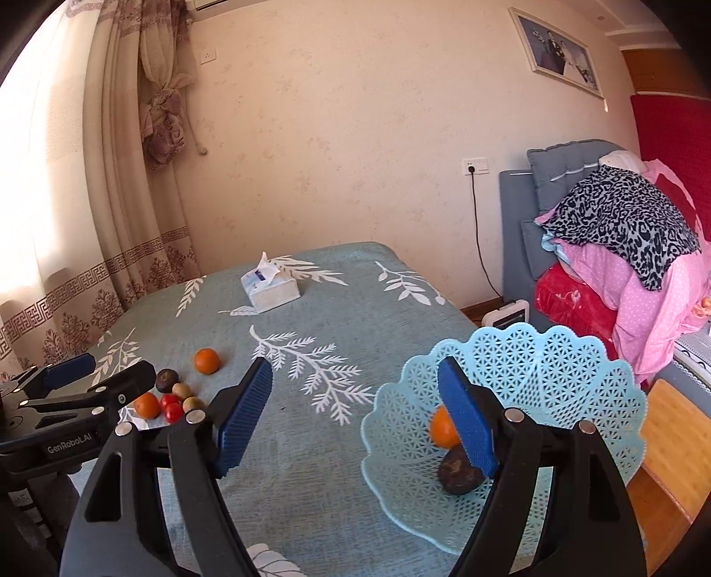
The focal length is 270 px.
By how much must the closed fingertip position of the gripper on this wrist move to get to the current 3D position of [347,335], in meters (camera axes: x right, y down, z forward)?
(-0.007, 0.027, 0.259)

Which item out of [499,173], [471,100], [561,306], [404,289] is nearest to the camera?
[404,289]

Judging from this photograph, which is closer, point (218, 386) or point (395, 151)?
point (218, 386)

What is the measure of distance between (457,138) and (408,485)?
1.535m

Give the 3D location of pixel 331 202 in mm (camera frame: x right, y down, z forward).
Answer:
(-96, -428, 1262)

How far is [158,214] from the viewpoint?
1021 mm

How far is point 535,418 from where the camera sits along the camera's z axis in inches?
7.12

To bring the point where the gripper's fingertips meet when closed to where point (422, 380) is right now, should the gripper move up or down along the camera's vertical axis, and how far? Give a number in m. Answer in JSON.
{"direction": "down", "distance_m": 0.046}

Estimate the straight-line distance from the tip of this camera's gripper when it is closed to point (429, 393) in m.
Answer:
0.139

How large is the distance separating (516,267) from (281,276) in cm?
141.3

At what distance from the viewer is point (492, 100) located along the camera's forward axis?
115.8 cm

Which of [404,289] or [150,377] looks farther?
[404,289]

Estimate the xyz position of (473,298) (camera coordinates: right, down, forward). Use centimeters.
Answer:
(75.4, 4.6, 158.8)

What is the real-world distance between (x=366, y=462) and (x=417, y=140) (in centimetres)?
141.0

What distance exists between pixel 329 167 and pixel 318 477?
1256 mm

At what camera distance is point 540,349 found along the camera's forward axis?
21.3 centimetres

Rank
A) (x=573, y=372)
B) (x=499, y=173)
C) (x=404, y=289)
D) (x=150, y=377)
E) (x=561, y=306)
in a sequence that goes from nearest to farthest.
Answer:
(x=150, y=377)
(x=573, y=372)
(x=404, y=289)
(x=561, y=306)
(x=499, y=173)

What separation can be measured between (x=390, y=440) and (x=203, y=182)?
1.359 m

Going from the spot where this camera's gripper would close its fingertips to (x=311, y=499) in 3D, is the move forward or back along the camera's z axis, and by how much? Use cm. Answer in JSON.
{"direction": "forward", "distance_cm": 4.2}

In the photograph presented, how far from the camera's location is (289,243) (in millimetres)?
1298

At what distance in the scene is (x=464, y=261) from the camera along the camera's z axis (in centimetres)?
148.5

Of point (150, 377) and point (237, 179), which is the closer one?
point (150, 377)

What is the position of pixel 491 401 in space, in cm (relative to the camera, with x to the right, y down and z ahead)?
(4.8, 3.8, 8.0)

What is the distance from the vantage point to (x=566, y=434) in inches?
2.39

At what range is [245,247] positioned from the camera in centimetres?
126.8

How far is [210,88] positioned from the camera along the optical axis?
0.943m

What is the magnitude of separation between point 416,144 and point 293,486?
1424mm
